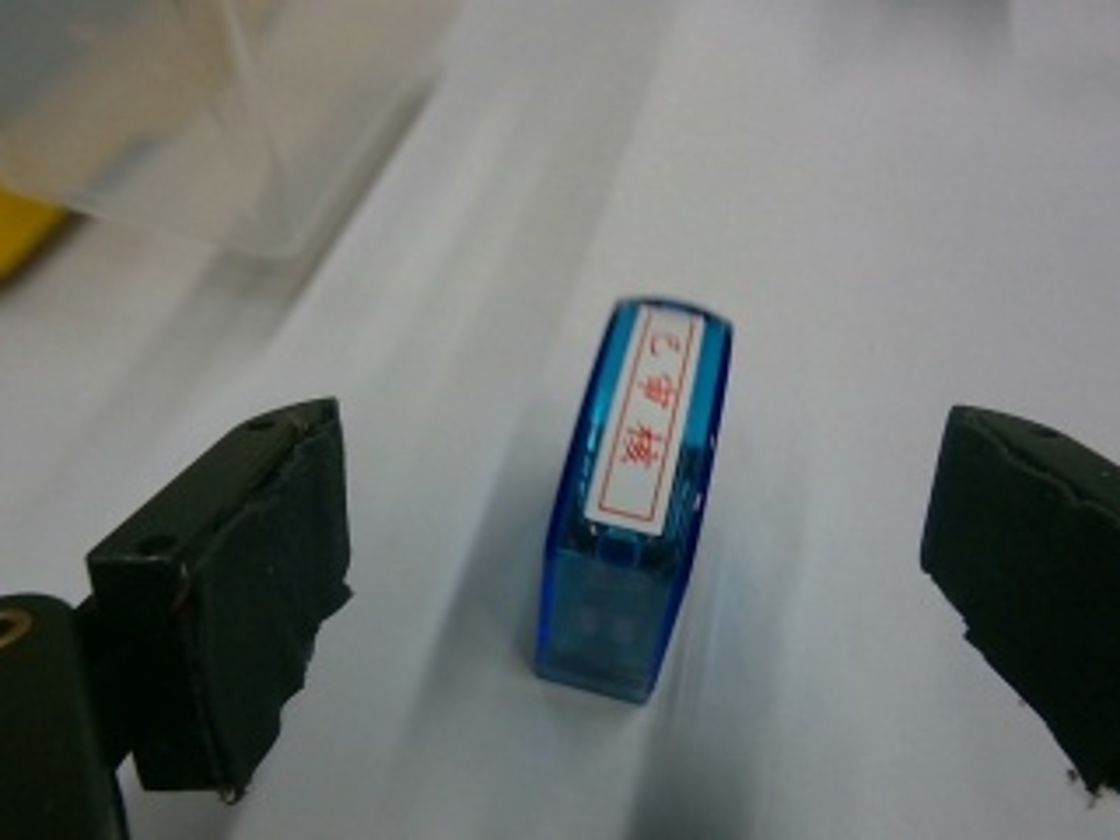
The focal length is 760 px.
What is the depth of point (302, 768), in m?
0.131
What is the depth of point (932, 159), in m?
0.232
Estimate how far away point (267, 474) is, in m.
0.080
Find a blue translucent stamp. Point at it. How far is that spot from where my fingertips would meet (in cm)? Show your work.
Where the fingertips would meet: pixel (631, 471), depth ≈ 11.4 cm
Blue translucent stamp: pixel (635, 474), depth ≈ 9.9 cm
Forward = object depth − fingertip depth = 9.9 − 11.4 = -1.5 cm
Right of the fingertips ≈ -0.1 cm
Down from the fingertips ≈ 0.0 cm
Total distance = √(forward² + right² + down²) = √((-1.5)² + (-0.1)² + 0.0²) = 1.5 cm
